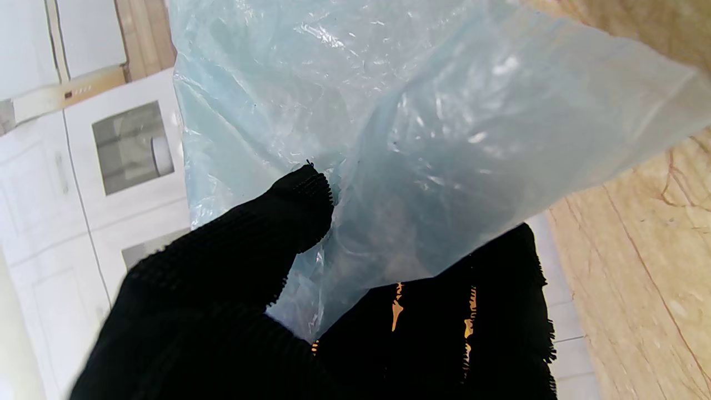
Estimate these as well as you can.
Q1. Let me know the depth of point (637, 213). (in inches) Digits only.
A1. 9

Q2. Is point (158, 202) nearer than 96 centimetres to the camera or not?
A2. yes

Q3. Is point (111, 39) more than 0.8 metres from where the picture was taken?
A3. no

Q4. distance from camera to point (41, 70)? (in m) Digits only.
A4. 0.52

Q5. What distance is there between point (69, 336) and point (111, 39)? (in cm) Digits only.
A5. 51

